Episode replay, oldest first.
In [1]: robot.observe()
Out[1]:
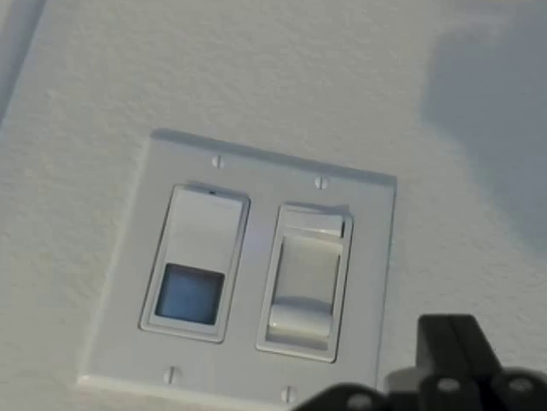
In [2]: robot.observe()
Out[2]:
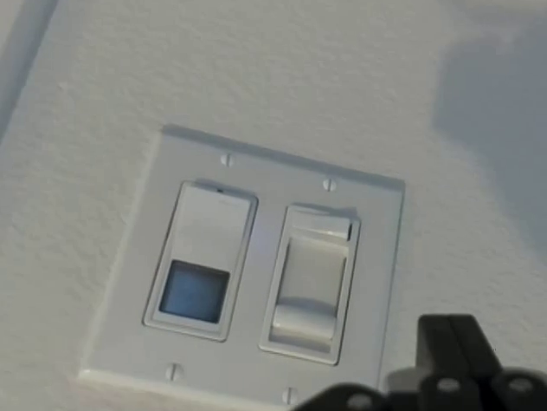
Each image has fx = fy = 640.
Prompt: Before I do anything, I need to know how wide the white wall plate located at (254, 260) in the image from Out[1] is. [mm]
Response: 115

